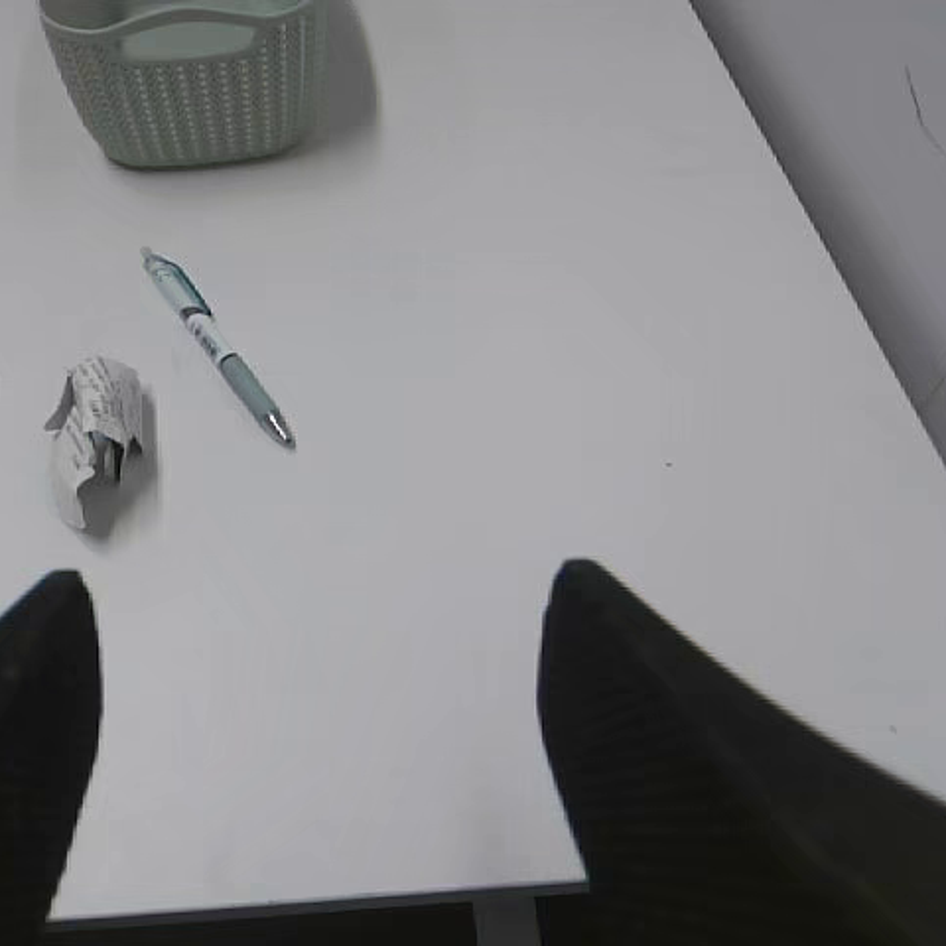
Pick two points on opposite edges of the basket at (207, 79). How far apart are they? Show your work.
Actual size ≈ 13.2 cm
Edges: (66, 83), (322, 83)
Apparent size = 322 - 66 = 256 px
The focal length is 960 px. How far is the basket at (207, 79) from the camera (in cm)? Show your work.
Distance = focal length * actual size / apparent size = 960 * 13.2 / 256 = 49.5 cm
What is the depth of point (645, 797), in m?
0.089
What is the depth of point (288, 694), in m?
0.351
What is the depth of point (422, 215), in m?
0.508
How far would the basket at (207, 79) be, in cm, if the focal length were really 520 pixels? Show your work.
Distance = focal length * actual size / apparent size = 520 * 13.2 / 256 = 26.8 cm
